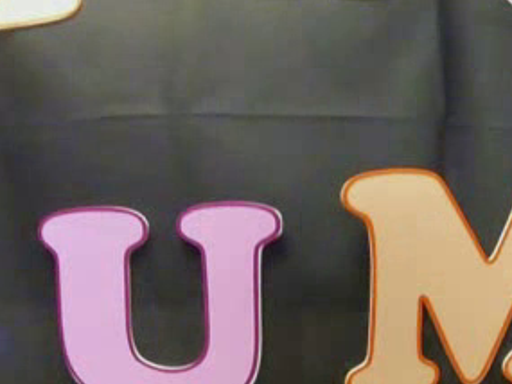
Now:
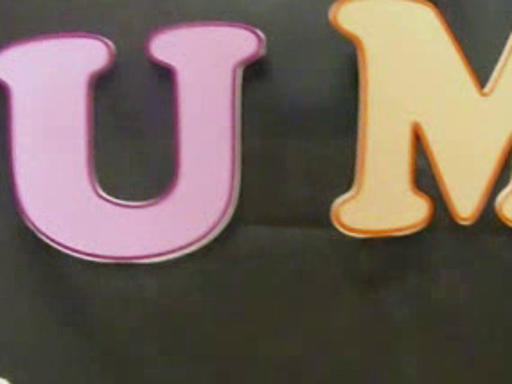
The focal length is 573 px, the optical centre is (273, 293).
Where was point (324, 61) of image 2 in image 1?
[338, 237]
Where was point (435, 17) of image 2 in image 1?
[441, 188]
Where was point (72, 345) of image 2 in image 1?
out of view
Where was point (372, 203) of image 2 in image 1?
[382, 373]
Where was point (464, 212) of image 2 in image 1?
[470, 375]
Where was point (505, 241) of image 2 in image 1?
out of view
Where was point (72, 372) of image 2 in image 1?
out of view
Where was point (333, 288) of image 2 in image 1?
out of view
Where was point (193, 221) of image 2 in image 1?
out of view
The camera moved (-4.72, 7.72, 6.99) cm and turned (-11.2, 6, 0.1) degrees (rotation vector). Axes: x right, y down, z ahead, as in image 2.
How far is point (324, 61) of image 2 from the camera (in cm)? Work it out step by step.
Same point in image 1: (338, 237)
Lens distortion: too large to triangulate
Estimated depth ≈ 58.0 cm
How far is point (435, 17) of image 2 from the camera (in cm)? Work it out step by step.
Same point in image 1: (441, 188)
Lens distortion: too large to triangulate
Estimated depth ≈ 56.3 cm
